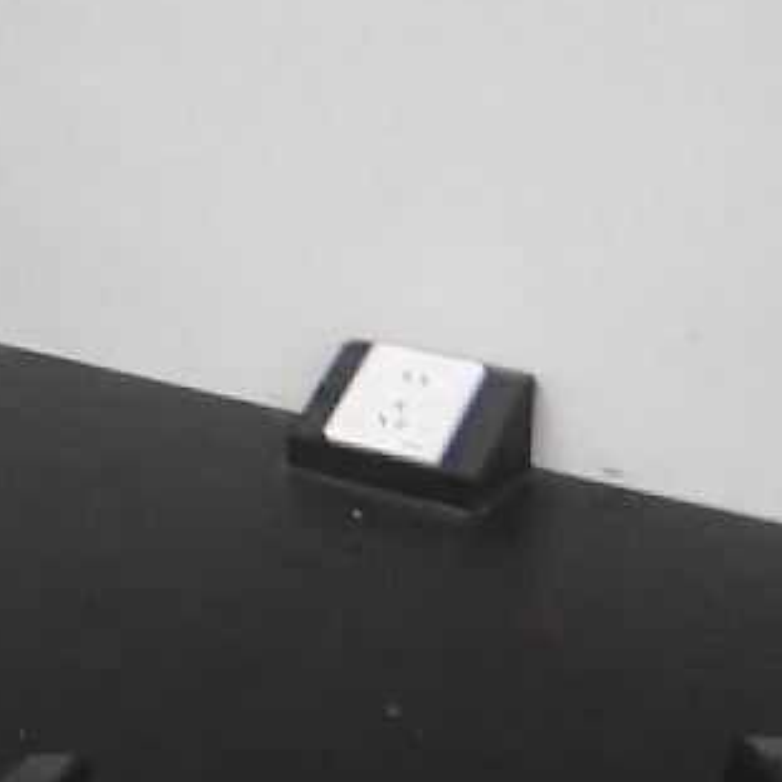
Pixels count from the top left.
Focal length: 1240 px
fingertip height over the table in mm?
I'd estimate 276 mm.
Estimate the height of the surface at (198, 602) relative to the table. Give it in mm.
It's 0 mm up.
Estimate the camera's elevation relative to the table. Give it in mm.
The camera is at 359 mm.
